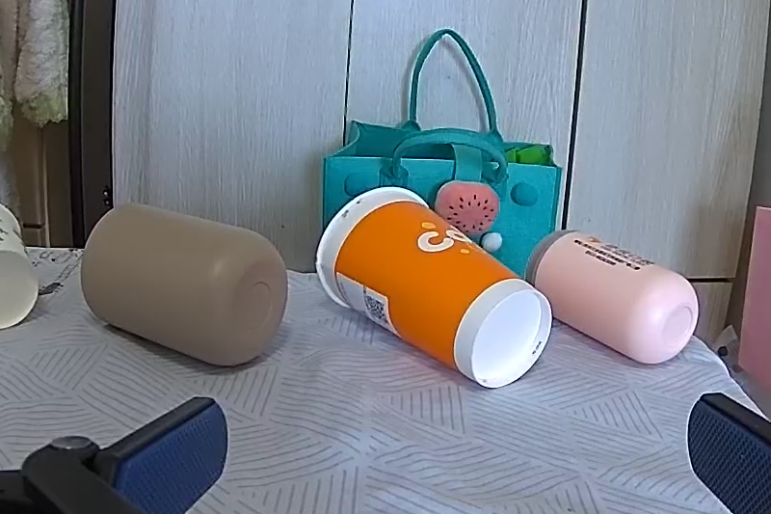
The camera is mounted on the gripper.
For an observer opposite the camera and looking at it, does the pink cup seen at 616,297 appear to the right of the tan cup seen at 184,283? no
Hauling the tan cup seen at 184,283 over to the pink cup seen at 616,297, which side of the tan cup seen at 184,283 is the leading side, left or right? right
